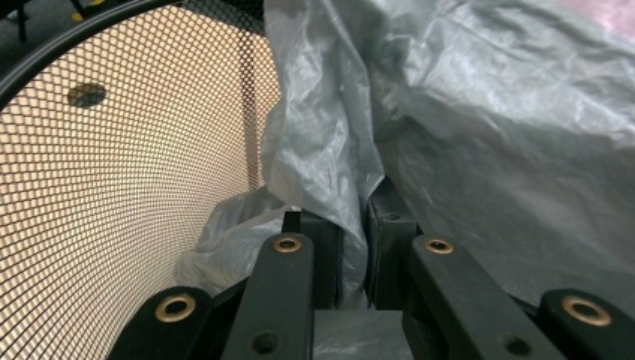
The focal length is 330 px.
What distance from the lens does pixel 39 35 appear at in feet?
4.450

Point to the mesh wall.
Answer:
[113, 186]

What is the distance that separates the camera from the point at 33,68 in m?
0.115

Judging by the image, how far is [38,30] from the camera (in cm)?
136.9

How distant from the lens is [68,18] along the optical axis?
1436mm

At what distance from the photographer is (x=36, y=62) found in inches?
4.56
